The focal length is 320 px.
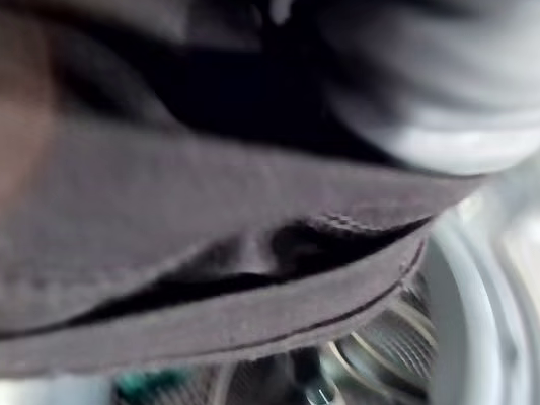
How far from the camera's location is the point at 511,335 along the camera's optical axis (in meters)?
0.159

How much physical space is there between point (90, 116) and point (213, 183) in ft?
0.054

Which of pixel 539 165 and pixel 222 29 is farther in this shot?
pixel 539 165

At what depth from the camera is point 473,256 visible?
19.2 cm

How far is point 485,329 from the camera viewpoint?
6.50 inches

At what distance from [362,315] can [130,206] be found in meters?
0.065

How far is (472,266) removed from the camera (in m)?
0.188

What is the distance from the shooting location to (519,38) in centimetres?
4.1

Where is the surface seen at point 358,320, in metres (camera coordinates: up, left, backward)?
(-0.032, -0.024, -0.083)

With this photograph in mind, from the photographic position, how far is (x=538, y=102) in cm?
5.0

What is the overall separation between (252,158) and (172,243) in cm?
1.8

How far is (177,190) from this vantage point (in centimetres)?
4.6

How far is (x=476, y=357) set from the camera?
15.8 centimetres

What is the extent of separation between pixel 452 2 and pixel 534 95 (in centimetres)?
2.1

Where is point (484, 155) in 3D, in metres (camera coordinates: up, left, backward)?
(0.009, -0.041, -0.059)

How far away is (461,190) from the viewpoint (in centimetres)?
6.6

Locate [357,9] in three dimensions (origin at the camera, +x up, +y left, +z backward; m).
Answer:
(0.027, -0.013, -0.048)

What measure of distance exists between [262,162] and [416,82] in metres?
0.027

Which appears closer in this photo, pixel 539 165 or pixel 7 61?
pixel 7 61

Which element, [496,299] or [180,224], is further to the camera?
[496,299]

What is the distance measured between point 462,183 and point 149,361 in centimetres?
7.1
